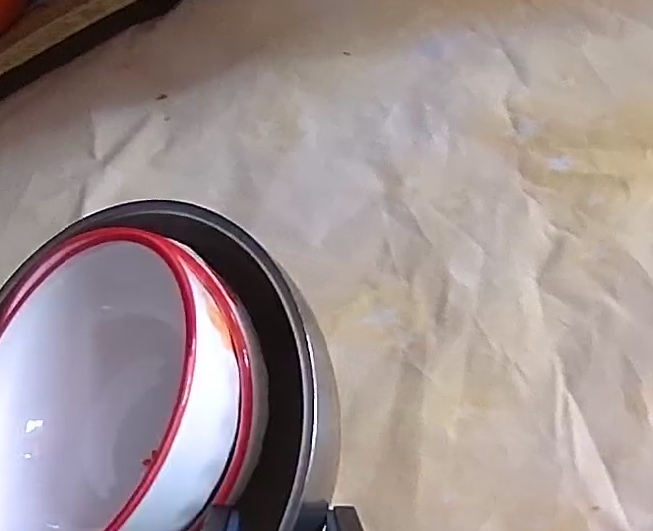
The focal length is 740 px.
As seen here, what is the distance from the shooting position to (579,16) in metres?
0.278

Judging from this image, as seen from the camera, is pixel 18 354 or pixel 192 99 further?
pixel 192 99

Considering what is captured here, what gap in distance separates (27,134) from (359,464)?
0.280 meters

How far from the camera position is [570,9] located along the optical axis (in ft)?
0.917

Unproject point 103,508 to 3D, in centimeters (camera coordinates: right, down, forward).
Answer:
(-5.3, 5.7, 16.3)

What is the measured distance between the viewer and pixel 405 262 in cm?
25.7

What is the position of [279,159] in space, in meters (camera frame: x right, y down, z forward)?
(-0.019, -0.045, 0.307)

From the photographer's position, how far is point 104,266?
0.175m

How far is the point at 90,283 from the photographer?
0.178 metres

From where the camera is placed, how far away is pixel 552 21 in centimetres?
28.2

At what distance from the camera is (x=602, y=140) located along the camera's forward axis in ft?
0.812

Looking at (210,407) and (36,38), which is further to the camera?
(36,38)

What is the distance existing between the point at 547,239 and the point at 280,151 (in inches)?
4.85

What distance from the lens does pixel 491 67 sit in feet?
0.936

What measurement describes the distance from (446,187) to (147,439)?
14.7 centimetres

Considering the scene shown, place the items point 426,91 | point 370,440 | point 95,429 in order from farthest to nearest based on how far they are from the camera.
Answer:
1. point 426,91
2. point 370,440
3. point 95,429

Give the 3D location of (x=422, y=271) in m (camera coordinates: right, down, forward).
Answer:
(0.033, 0.002, 0.252)

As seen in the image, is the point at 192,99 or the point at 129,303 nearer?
the point at 129,303

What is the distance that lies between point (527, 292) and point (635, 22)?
0.126 metres

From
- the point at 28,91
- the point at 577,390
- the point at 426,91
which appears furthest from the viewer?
the point at 28,91

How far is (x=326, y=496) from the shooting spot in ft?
0.466

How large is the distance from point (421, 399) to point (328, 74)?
0.158 metres

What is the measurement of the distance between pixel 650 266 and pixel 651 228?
1.4cm
